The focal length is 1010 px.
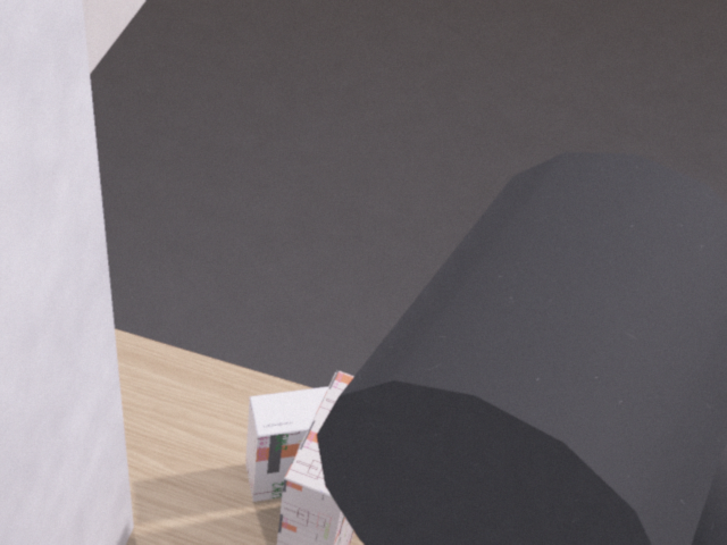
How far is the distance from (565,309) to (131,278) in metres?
1.771

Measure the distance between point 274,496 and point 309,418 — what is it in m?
0.091

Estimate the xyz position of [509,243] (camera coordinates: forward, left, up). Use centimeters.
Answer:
(25.7, -3.7, 0.7)

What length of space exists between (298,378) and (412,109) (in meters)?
0.853

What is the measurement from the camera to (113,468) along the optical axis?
659 mm

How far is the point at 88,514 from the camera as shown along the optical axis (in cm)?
63.0

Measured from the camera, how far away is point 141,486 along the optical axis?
77.8cm

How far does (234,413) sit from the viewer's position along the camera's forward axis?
0.834 m

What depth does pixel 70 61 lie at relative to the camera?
1.421 ft

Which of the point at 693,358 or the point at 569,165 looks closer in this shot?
the point at 693,358

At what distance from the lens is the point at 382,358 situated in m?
0.243

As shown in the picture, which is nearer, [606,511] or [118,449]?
[606,511]

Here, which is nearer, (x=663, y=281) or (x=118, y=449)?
(x=663, y=281)

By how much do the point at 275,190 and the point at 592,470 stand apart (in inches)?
77.57

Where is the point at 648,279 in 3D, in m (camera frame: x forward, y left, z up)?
(0.243, -0.068, -0.002)

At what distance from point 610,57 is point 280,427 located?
7.103ft

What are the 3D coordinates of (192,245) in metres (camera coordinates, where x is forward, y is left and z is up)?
(2.013, 0.341, 0.053)

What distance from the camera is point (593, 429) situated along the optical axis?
21.3cm

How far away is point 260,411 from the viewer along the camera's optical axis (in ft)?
2.391

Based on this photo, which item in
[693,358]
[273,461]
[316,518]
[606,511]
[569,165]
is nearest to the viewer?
[606,511]

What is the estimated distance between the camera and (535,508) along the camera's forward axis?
22.6 cm

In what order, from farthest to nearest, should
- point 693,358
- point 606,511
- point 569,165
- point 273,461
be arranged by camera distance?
point 273,461 > point 569,165 > point 693,358 > point 606,511

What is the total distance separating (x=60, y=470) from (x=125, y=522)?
0.184 metres
